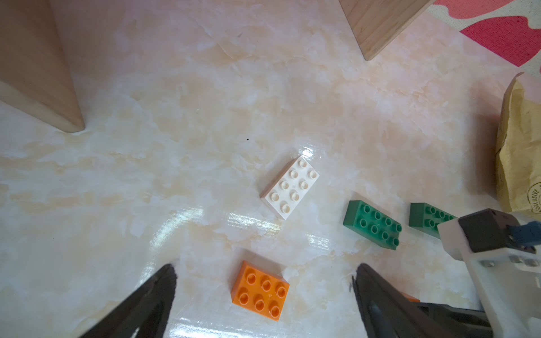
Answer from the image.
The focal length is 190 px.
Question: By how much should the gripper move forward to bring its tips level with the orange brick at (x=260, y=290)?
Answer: 0.048 meters

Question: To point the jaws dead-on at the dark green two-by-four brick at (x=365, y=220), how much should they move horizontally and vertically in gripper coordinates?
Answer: right 0.112 meters, then down 0.063 meters

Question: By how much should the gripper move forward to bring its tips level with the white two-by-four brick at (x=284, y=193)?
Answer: 0.107 meters

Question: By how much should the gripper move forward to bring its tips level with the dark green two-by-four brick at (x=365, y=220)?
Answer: 0.105 meters

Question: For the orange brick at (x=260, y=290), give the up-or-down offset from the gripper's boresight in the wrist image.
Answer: down 0.092 meters

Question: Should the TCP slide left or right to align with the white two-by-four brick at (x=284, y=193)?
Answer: right

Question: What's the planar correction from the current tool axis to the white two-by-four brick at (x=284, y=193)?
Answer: right 0.018 meters, then down 0.028 meters

